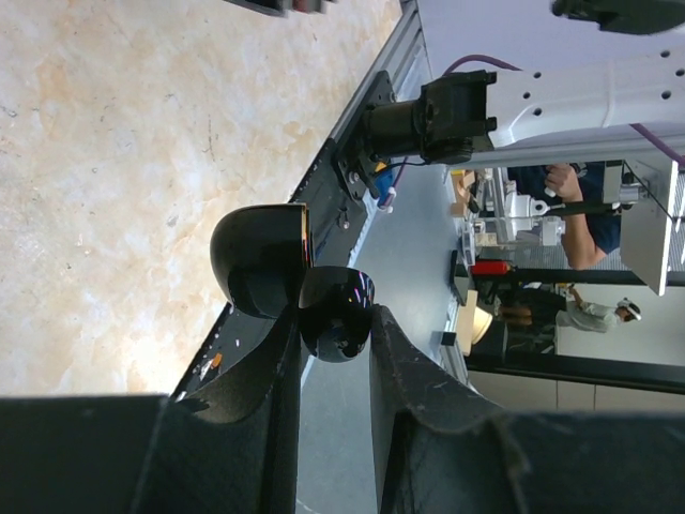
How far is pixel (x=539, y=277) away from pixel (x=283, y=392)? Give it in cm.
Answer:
490.3
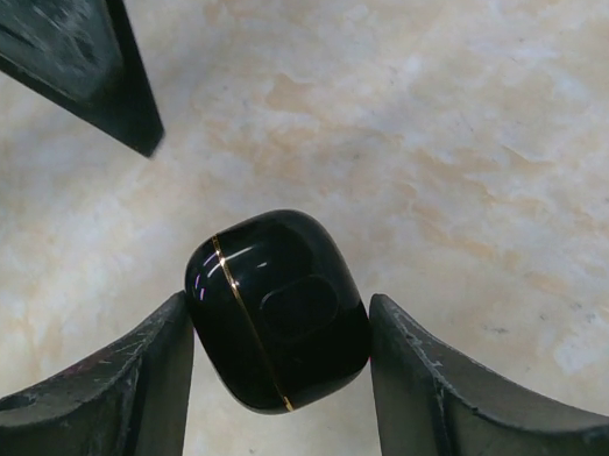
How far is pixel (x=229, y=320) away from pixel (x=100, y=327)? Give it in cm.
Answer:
17.7
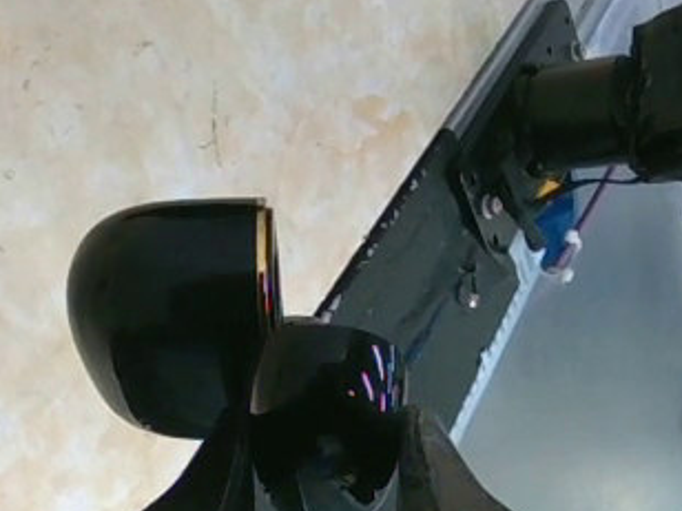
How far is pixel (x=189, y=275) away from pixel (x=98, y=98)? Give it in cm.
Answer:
20.3
